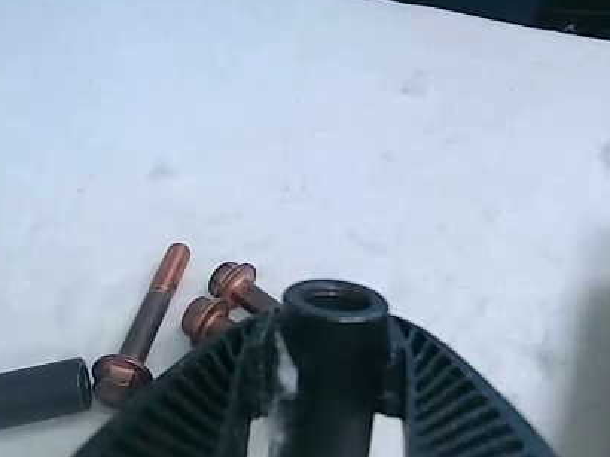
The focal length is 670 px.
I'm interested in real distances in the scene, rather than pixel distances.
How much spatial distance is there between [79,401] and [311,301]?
0.12m

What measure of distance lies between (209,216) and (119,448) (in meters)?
0.21

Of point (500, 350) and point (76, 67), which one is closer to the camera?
point (500, 350)

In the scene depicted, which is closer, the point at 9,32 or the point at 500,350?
the point at 500,350

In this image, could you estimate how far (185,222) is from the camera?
0.30 m

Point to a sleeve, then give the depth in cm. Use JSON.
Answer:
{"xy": [328, 384], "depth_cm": 12.5}

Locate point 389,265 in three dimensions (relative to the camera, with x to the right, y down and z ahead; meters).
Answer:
(0.035, 0.015, 0.274)

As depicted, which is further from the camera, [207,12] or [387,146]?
[207,12]

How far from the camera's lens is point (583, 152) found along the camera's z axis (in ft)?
1.06

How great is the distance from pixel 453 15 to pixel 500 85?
0.09 metres

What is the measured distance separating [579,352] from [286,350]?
6.04 inches

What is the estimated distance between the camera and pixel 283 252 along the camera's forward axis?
0.28 metres

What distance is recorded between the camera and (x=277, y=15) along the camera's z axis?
44.4cm

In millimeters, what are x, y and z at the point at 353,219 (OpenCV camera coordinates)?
(21, -4, 295)

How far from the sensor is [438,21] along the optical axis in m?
0.43

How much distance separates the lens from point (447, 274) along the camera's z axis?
26.9cm

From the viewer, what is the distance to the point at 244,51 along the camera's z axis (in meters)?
0.41

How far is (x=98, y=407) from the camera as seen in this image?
232 millimetres
